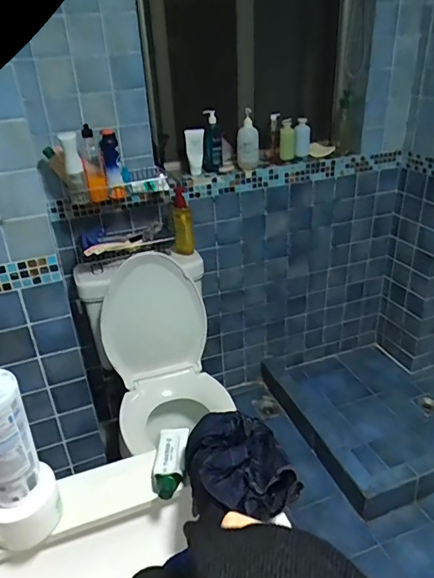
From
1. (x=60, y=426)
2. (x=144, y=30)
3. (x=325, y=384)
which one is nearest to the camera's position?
(x=60, y=426)

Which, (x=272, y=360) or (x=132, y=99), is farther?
(x=272, y=360)

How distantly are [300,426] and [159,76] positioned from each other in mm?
1422

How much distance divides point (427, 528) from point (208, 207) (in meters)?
1.262

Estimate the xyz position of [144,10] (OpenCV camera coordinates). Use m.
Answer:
(-0.232, -0.890, 1.440)

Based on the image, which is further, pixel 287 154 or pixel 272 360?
pixel 272 360

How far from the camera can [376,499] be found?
1.452 metres

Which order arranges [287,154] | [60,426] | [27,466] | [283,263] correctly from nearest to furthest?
[27,466] → [60,426] → [287,154] → [283,263]

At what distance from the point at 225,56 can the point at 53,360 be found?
113.4cm

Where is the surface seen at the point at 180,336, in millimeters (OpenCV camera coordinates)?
(-123, 158, 1509)

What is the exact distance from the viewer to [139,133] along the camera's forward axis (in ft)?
4.680

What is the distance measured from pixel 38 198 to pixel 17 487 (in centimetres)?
62.7

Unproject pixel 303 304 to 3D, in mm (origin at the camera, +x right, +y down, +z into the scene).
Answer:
(376, 69, 1967)

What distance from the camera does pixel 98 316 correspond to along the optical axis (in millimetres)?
1439

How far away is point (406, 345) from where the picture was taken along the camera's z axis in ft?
6.659

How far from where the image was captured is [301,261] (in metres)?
1.858

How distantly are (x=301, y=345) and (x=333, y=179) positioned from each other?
0.769m

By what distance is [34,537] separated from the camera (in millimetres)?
557

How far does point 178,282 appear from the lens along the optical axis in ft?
4.737

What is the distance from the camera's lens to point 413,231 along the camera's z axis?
1843mm

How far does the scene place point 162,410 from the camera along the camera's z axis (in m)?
1.492

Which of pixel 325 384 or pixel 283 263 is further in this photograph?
pixel 325 384

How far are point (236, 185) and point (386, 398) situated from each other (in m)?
1.117
